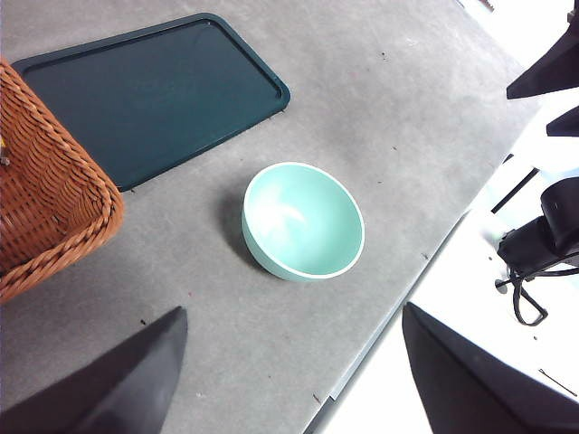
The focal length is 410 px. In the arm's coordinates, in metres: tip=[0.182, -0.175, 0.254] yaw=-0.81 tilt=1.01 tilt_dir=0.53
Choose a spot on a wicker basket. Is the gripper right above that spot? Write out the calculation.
Wicker basket: pixel (61, 205)
Going straight down, the gripper lands at: (189, 430)
Gap right in the image ≈ -0.127 m
Gap up in the image ≈ 0.148 m
Image right, in the arm's axes = (cos(yaw), sin(yaw)) = (cos(-0.81), sin(-0.81)) = (0.689, -0.724)
Image up, in the arm's axes = (-sin(yaw), cos(yaw)) = (0.724, 0.689)
Move = gap right * image right + gap up * image up = -0.127 * (0.689, -0.724) + 0.148 * (0.724, 0.689) = (0.020, 0.194) m
Goal = tip + move = (0.182, -0.175) + (0.020, 0.194) = (0.202, 0.019) m
Length of the move = sqrt(0.020^2 + 0.194^2) = 0.195 m
Lined up (within 0.02 m)? 0.195 >= 0.02, so no
